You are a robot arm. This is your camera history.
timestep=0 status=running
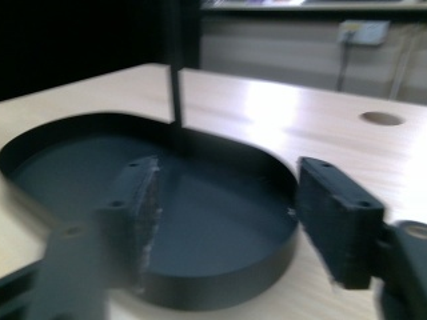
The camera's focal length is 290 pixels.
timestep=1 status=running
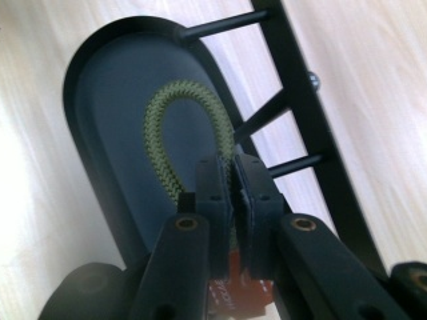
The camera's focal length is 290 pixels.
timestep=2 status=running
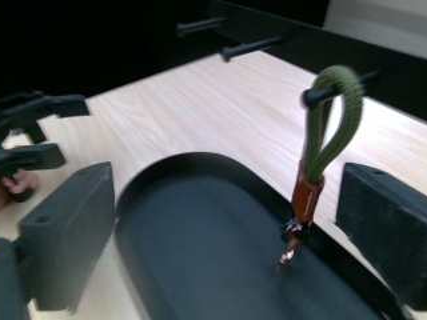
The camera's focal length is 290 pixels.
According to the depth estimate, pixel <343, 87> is 11.9cm from the camera.
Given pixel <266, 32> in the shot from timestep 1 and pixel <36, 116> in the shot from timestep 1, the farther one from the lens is pixel <36, 116> in the shot from timestep 1.
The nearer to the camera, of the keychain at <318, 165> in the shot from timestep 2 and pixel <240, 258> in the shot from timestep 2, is the keychain at <318, 165> in the shot from timestep 2.
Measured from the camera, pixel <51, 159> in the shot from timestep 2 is 24.6cm away.
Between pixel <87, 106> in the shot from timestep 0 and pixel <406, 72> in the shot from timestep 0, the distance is 127.5cm.
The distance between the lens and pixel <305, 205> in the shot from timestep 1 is 31.2cm.
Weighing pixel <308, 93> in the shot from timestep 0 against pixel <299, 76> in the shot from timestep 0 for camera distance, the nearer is pixel <308, 93> in the shot from timestep 0.
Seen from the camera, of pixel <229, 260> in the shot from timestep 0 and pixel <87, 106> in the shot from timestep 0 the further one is pixel <87, 106> in the shot from timestep 0.
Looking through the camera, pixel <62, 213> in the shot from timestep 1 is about 28.3cm away.
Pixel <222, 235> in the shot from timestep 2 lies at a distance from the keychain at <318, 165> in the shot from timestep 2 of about 15.9cm.
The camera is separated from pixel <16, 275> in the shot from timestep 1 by 27.4cm.
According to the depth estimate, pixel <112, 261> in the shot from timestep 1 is 28.5cm from the camera.
